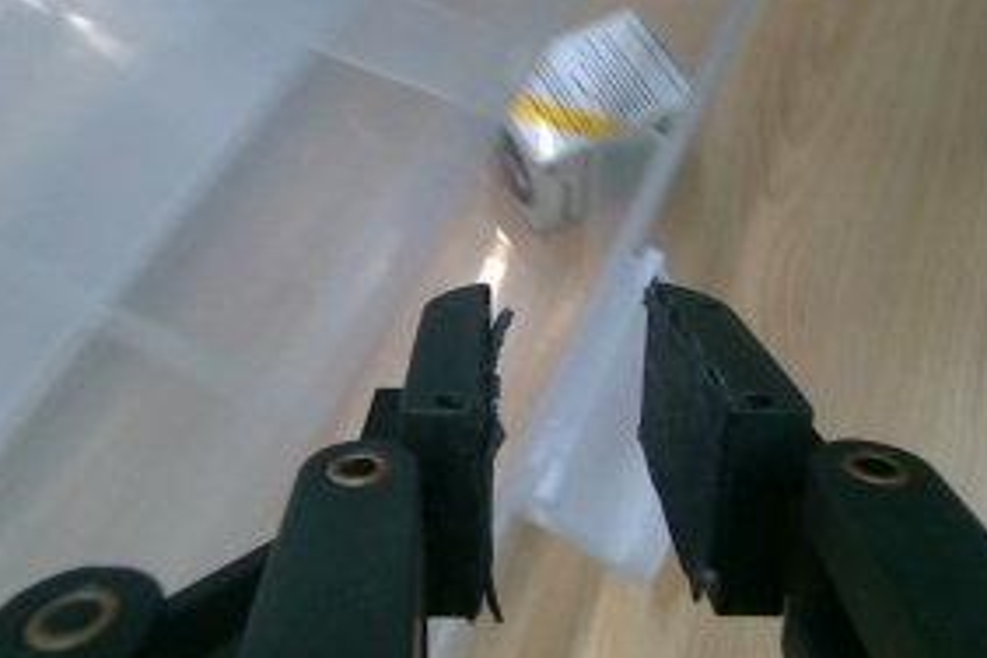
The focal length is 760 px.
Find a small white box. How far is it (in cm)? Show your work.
Location: (607, 85)
Edge pixels: (512, 184), (655, 40)
Apparent size = √((655 - 512)² + (184 - 40)²) = 203 px
Actual size ≈ 6.8 cm
Distance = focal length × actual size / apparent size = 760 × 6.8 / 203 = 25.5 cm
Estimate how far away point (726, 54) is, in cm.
30.8
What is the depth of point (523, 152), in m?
0.25
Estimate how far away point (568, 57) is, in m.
0.26
